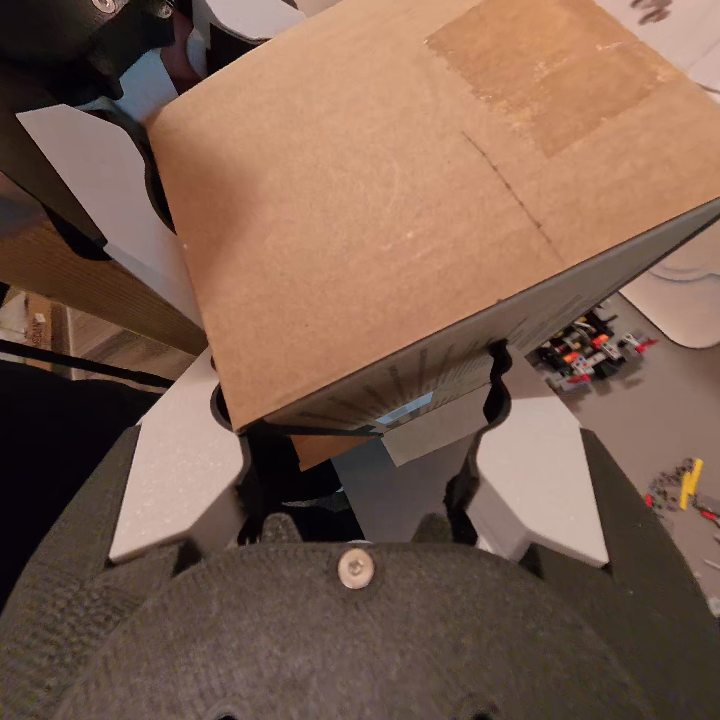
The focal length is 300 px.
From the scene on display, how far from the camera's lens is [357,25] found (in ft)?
0.333

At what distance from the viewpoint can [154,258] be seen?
10.4cm

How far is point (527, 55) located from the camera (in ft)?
0.282

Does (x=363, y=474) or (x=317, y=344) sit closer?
(x=317, y=344)

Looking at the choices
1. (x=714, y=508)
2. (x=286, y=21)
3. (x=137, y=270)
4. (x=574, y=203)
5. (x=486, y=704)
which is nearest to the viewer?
(x=486, y=704)

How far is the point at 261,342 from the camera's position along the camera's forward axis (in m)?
0.081

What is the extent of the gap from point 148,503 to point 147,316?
721mm

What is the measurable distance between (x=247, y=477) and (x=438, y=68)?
127mm

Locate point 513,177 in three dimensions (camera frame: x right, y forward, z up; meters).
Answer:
(0.040, 0.078, 0.047)

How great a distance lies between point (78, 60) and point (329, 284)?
115 mm

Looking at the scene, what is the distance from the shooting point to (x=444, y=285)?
75 millimetres

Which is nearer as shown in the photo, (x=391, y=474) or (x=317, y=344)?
(x=317, y=344)

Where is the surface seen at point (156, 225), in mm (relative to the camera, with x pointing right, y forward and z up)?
(-71, 105, 47)

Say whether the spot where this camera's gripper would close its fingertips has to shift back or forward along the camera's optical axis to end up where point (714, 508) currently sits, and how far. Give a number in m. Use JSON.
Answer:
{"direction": "forward", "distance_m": 0.161}

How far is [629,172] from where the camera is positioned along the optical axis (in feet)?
0.240

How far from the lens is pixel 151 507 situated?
6.2 centimetres

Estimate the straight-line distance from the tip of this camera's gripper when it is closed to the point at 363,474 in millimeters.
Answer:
331

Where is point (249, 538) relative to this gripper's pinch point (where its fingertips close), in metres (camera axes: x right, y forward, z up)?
(-0.150, 0.257, -0.256)

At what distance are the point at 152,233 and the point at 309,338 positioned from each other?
0.074 meters

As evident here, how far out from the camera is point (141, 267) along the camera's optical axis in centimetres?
10.4

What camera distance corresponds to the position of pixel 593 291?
0.104 m

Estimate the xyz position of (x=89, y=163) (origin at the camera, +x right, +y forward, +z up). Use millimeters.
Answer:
(-87, 97, 63)

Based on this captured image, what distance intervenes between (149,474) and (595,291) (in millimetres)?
144

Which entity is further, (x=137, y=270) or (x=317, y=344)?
(x=137, y=270)

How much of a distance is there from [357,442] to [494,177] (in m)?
0.322

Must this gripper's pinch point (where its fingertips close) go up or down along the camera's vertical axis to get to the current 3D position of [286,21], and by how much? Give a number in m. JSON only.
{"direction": "up", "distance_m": 0.125}

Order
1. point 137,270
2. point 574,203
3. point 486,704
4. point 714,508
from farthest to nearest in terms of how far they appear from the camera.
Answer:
point 714,508 → point 137,270 → point 574,203 → point 486,704
